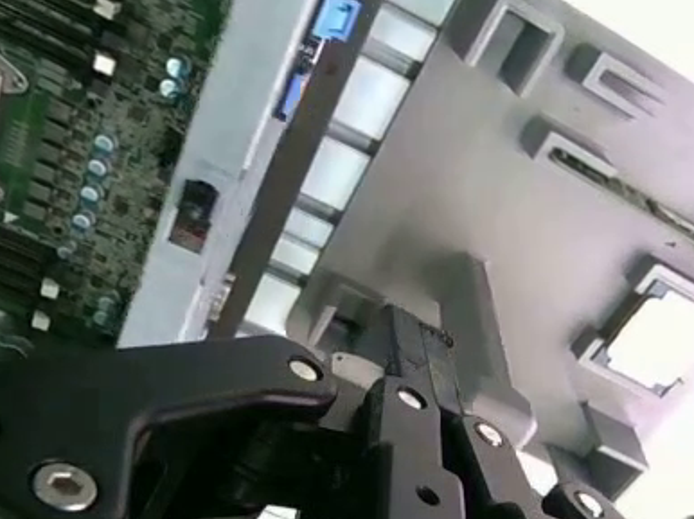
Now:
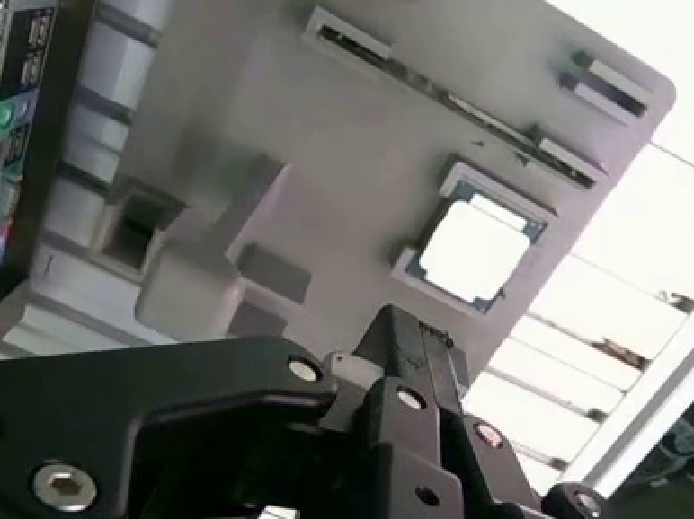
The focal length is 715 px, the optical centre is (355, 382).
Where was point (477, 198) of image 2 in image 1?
[669, 295]
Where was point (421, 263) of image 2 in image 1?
[608, 352]
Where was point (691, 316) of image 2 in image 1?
out of view
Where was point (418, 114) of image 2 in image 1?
[618, 218]
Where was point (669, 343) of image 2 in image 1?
out of view
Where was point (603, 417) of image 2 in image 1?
out of view
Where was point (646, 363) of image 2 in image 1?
out of view
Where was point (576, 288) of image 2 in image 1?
out of view
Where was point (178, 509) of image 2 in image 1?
on the gripper
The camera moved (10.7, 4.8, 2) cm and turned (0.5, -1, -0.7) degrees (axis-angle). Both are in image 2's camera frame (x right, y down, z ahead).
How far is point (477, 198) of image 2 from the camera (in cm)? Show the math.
In image 1: (669, 295)
Lens distortion: small
Without the rotation = (669, 295) rotated by (-0.5, 1, 0.7) degrees = (685, 305)
Shift in x = 685 − 477 = 208 px
Pixels from centre = 685 − 355 = 330 px
Depth = (focal length × move right − pixels from centre × move ahead) ÷ shift = (715 × 10.7 − 330 × 2) ÷ 208 = (7650.5 − 660) ÷ 208 = 6990.5 ÷ 208 = 33.6 cm
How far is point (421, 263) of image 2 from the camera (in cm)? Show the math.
In image 1: (608, 352)
Lens distortion: small
Without the rotation = (608, 352) rotated by (-0.5, 1, 0.7) degrees = (622, 361)
Shift in x = 622 − 421 = 201 px
Pixels from centre = 622 − 355 = 267 px
Depth = (focal length × move right − pixels from centre × move ahead) ÷ shift = (715 × 10.7 − 267 × 2) ÷ 201 = (7650.5 − 534) ÷ 201 = 7116.5 ÷ 201 = 35.4 cm
